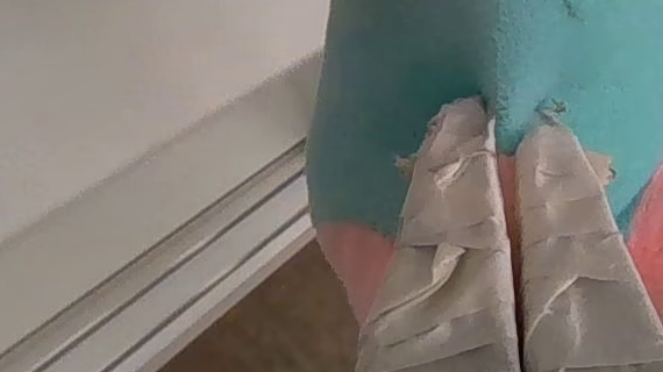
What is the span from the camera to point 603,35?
151 millimetres

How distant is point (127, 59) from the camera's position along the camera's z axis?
0.426 metres

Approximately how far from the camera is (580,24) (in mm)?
148

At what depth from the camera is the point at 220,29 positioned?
46.1 centimetres

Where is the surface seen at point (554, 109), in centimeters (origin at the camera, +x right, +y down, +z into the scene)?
(4.5, -1.5, 14.8)

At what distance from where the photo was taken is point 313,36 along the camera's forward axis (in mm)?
490

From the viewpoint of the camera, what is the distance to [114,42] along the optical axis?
0.426m

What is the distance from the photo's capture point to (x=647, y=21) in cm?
15.4

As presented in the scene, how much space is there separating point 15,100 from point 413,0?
0.946 feet

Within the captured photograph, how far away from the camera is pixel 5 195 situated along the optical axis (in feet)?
1.202

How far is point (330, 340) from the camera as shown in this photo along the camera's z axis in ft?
3.406

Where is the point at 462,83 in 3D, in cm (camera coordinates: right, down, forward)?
(2.7, -2.1, 15.2)

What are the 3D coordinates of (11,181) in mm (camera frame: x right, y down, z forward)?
(-147, -2, 370)
